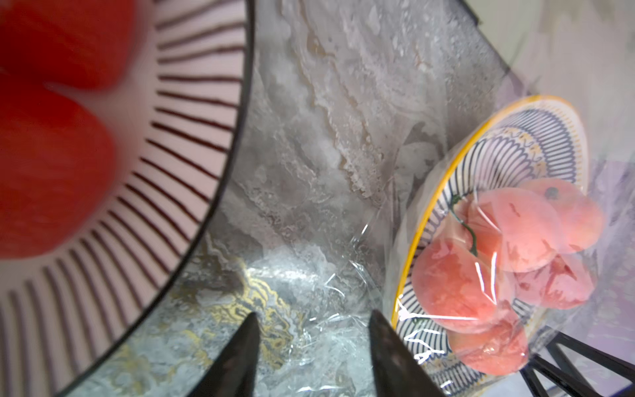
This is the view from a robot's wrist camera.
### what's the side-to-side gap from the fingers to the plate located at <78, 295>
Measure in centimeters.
6.3 cm left.

